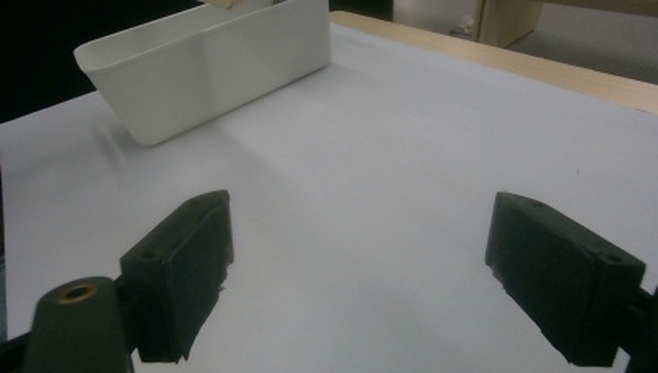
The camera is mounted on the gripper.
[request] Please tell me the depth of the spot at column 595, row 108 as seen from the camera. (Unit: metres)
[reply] 0.310 m
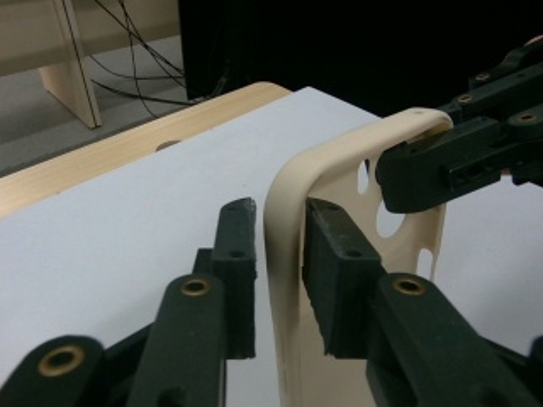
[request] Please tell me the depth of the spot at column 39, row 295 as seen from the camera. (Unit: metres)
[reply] 0.274 m
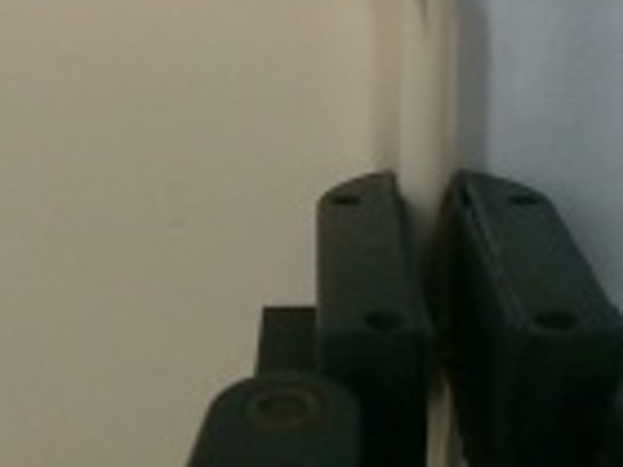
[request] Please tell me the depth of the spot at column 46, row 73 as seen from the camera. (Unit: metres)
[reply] 0.113 m
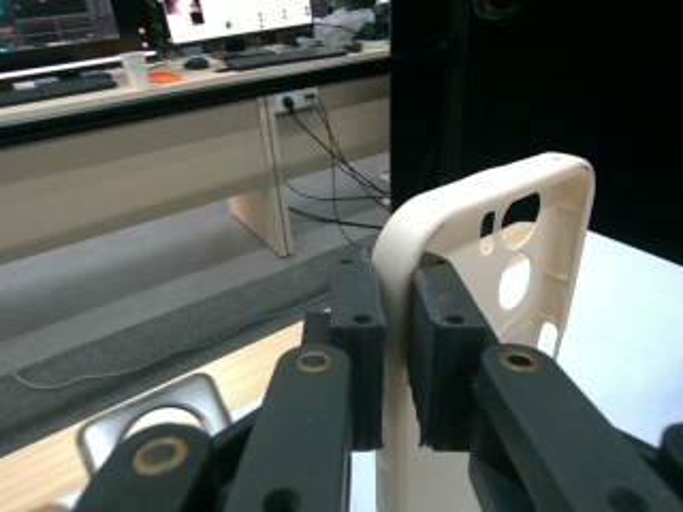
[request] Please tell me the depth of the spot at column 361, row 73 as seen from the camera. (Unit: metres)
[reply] 1.315 m
